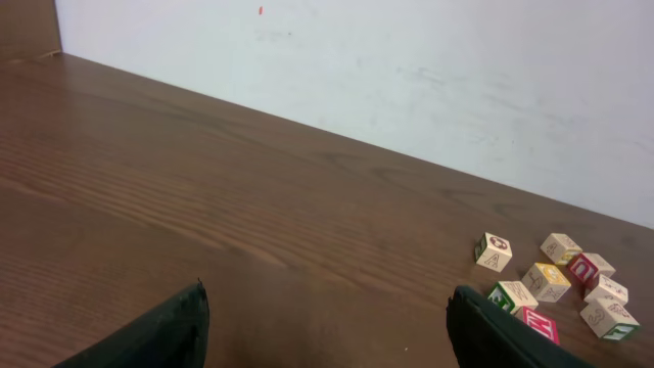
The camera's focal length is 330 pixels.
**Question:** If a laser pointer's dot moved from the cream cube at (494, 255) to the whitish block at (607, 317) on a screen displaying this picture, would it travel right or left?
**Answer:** right

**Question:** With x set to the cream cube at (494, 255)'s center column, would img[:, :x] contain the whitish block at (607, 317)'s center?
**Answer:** no

